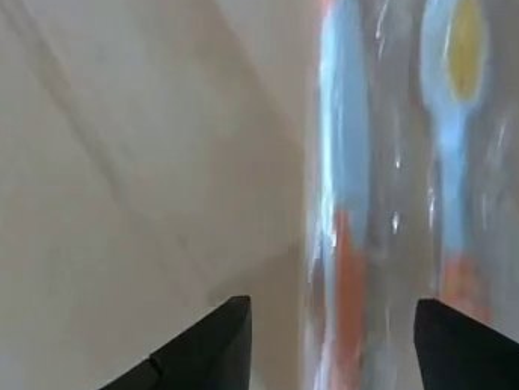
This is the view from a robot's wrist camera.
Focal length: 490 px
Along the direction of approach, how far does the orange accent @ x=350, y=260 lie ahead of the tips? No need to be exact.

2cm

